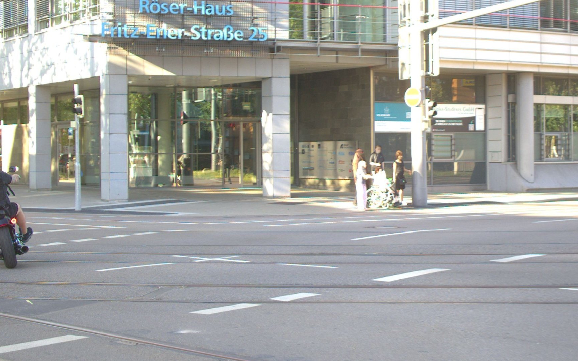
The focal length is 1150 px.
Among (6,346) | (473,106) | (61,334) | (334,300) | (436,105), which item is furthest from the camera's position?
(473,106)

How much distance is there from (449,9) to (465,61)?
1832 millimetres

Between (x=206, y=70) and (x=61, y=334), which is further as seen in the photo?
(x=206, y=70)

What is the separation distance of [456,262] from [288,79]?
22.5 m

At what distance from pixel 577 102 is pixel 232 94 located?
510 inches

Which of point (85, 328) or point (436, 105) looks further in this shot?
point (436, 105)

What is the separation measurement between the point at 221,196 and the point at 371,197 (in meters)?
6.34

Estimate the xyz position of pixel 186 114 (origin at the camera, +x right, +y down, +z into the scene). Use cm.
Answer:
(-369, -235, 4116)

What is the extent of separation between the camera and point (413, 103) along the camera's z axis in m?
40.3

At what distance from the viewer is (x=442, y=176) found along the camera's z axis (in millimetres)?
41005

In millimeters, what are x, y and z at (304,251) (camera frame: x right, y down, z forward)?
(238, 1043, 17025)

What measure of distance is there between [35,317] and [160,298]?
4.94 feet

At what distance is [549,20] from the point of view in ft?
133

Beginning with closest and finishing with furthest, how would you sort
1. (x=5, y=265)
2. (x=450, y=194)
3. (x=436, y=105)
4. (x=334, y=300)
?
(x=334, y=300) < (x=5, y=265) < (x=436, y=105) < (x=450, y=194)

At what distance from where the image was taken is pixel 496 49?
39.1 m

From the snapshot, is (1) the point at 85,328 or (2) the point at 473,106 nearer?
(1) the point at 85,328

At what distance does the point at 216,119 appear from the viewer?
137 ft

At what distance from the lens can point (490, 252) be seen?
55.1ft

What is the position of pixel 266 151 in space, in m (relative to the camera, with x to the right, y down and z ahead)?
(-0.85, -1.08, 42.94)

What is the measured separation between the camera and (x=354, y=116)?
41.1 metres

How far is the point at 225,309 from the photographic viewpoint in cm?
1062

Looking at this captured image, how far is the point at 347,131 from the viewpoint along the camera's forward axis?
41.3 m

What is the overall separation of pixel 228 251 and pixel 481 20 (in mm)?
24120
